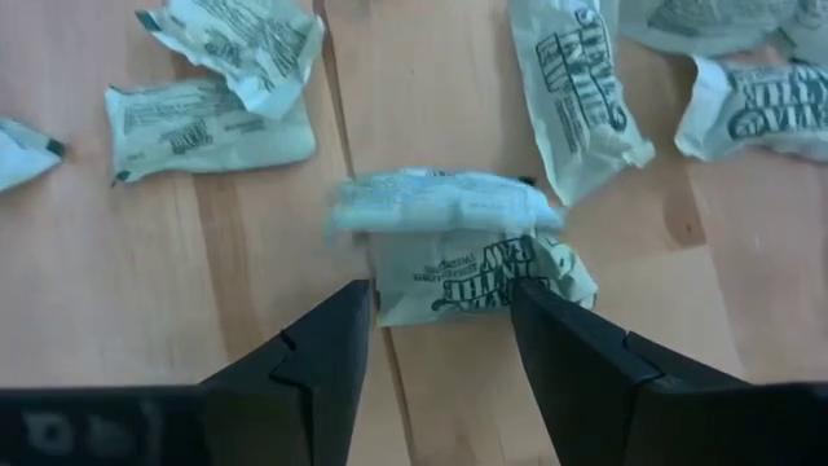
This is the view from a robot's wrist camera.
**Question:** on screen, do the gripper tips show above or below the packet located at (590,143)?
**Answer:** below

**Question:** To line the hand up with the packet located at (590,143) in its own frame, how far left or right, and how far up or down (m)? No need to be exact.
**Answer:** 0.03 m right and 0.04 m up

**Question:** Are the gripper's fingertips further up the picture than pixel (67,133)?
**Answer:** no

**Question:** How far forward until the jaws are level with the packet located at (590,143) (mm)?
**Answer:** 8 mm

